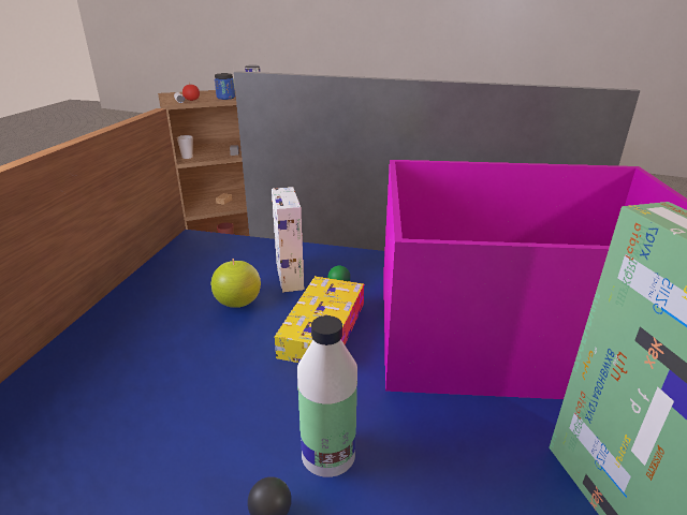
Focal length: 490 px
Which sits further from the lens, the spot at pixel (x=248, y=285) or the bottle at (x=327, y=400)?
The spot at pixel (x=248, y=285)
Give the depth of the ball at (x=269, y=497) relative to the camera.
46.2 centimeters
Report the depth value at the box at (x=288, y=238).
80.2 centimeters
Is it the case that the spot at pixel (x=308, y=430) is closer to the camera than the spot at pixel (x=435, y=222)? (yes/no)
Yes
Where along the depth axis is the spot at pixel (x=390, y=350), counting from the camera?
60.8 centimeters
